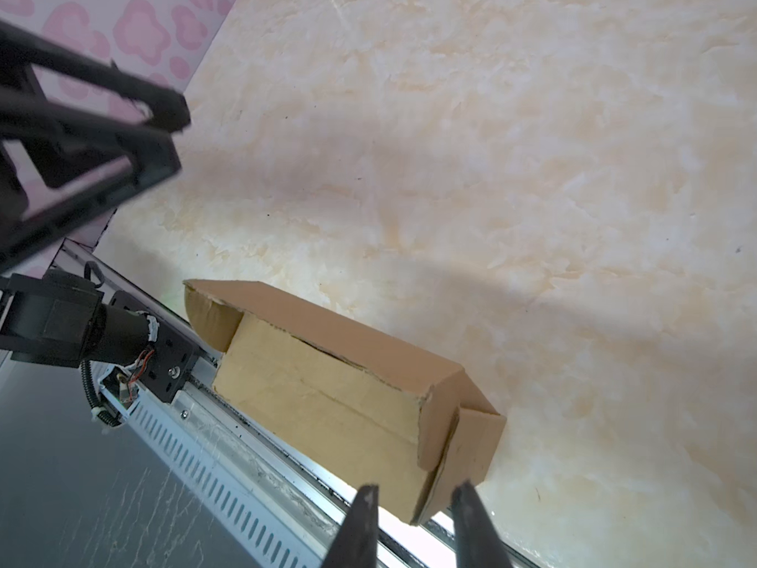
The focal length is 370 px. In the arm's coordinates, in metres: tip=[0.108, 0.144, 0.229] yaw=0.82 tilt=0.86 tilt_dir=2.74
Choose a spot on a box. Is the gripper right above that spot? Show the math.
Box: pixel (384, 410)
Going straight down, the gripper lands at: (518, 457)
Gap right in the picture ~ -0.045 m
Gap up in the picture ~ 0.025 m
Picture right, in the arm's axes = (cos(yaw), sin(yaw)) = (cos(0.82), sin(0.82)) = (0.682, 0.731)
Picture up, in the arm's axes = (-sin(yaw), cos(yaw)) = (-0.731, 0.682)
Move = gap right * picture right + gap up * picture up = -0.045 * (0.682, 0.731) + 0.025 * (-0.731, 0.682) = (-0.049, -0.016) m
Goal = tip + move = (0.108, 0.144) + (-0.049, -0.016) = (0.059, 0.128) m
Distance to move = sqrt((-0.049)**2 + (-0.016)**2) = 0.052 m
Lined up (within 0.02 m)? 0.052 >= 0.02, so no
